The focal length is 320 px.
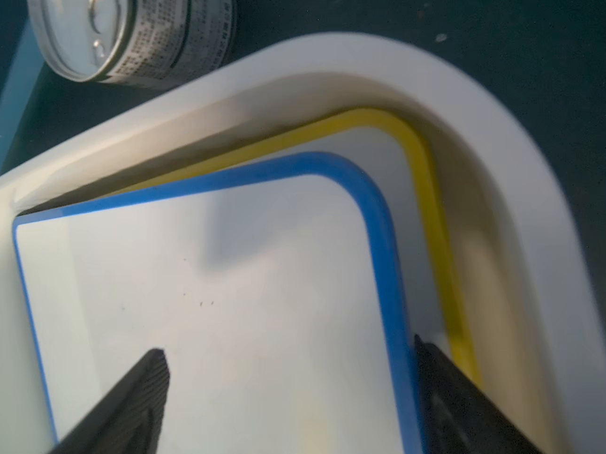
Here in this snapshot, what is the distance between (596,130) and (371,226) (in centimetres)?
7.9

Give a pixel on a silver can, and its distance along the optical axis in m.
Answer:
(129,7), 0.103 m

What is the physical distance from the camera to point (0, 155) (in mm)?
295

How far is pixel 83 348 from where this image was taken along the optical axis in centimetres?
17.2

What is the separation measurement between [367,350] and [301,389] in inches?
1.19

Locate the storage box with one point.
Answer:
[465,85]

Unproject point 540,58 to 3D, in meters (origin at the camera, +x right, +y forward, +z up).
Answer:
(0.078, 0.105, 0.052)

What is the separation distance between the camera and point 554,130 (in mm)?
108

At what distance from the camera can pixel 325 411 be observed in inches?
4.42

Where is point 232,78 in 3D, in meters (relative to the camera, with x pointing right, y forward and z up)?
(-0.021, 0.088, 0.041)

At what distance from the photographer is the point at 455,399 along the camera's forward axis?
0.085 metres

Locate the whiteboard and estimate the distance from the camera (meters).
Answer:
(221, 289), 0.123 meters

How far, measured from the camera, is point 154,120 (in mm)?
104

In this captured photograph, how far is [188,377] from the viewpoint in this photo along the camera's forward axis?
0.457 feet

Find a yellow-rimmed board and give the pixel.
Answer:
(428, 196)

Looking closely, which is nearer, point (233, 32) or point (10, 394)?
point (233, 32)

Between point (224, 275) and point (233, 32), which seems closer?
point (224, 275)

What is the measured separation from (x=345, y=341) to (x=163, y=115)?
0.300 ft

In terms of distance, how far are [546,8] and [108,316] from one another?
215 mm

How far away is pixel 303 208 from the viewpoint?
0.102m

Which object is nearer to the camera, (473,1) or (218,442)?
(473,1)
